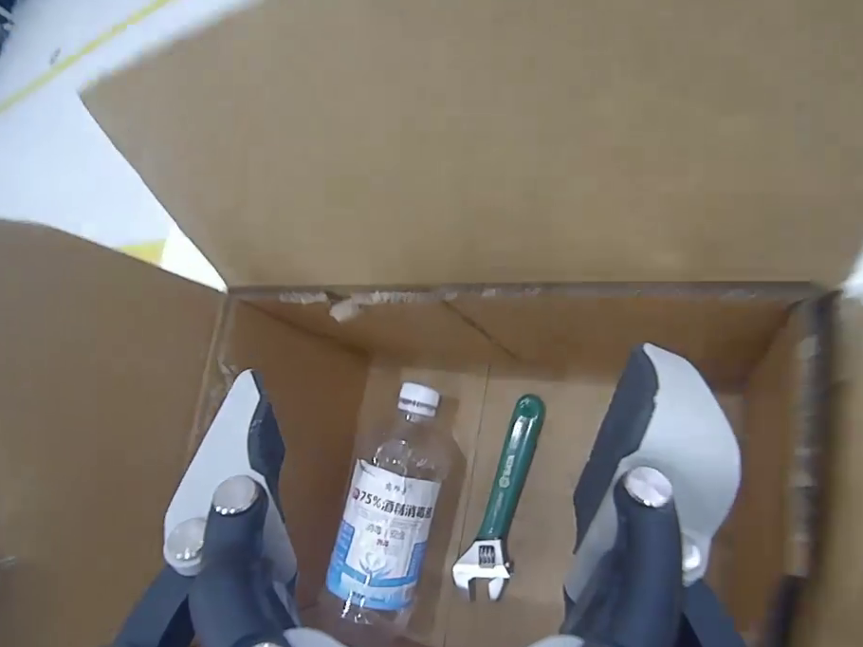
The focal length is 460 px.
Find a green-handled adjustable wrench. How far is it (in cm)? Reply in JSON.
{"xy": [499, 493], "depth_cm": 33.1}
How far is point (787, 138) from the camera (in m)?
0.115
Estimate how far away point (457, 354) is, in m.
0.344
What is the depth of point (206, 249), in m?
0.258
